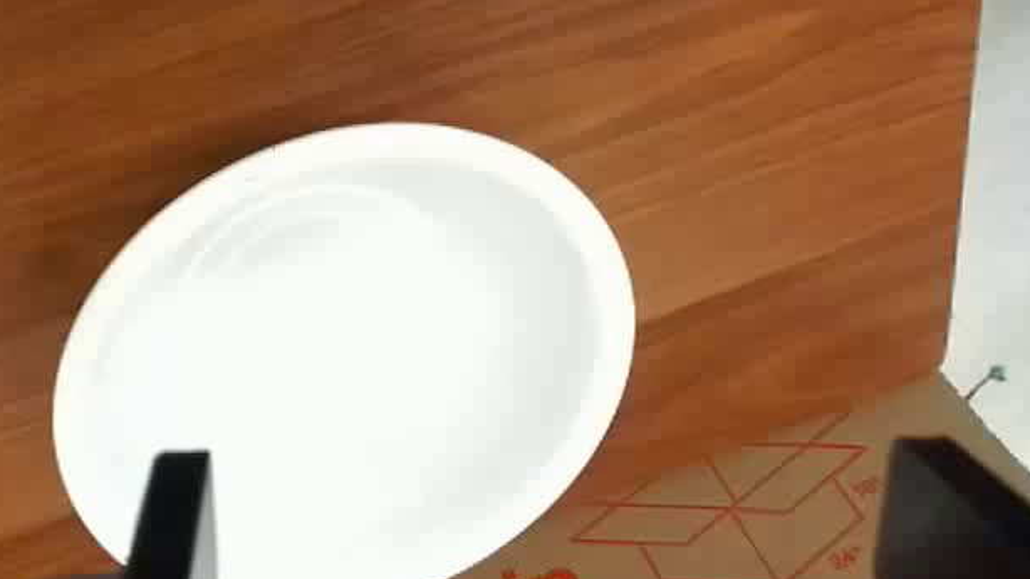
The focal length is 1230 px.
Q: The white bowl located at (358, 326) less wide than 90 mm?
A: no
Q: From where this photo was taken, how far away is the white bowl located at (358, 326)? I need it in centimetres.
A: approx. 49.3 cm
